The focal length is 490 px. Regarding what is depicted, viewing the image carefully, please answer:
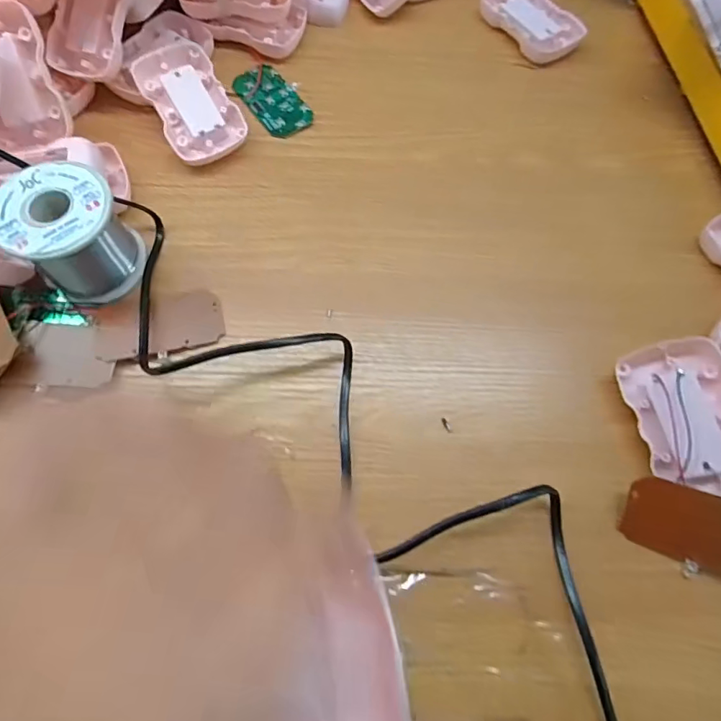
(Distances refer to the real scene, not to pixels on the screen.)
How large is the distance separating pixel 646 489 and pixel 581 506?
34mm

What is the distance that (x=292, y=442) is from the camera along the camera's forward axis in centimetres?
28.7

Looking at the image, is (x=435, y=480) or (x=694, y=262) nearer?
(x=435, y=480)

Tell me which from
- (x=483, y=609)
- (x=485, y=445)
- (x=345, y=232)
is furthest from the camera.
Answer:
(x=345, y=232)

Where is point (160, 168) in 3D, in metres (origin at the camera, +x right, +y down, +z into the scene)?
(-0.143, -0.138, 0.334)

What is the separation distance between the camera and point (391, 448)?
0.950 ft

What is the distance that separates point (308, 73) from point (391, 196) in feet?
0.436

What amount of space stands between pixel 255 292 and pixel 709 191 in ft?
1.113

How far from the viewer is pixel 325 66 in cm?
37.8

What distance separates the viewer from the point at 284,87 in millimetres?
363

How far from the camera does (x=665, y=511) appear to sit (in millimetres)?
277

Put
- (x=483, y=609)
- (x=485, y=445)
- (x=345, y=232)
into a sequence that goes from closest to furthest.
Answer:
(x=483, y=609)
(x=485, y=445)
(x=345, y=232)

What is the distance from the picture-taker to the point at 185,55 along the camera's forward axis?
334 mm

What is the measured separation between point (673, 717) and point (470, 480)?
0.140 metres

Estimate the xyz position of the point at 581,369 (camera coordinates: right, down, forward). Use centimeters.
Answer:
(13.3, 0.4, 30.7)

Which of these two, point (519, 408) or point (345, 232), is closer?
point (519, 408)

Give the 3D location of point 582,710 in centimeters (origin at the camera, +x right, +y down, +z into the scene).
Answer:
(10.5, 16.5, 26.3)

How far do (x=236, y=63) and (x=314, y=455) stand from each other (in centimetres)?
32.0

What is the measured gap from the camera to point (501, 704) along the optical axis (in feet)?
0.849

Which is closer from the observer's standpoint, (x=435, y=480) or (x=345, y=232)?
(x=435, y=480)

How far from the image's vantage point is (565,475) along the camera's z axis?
0.958ft

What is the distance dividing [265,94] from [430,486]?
1.009 ft

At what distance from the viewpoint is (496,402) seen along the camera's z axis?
0.303 meters
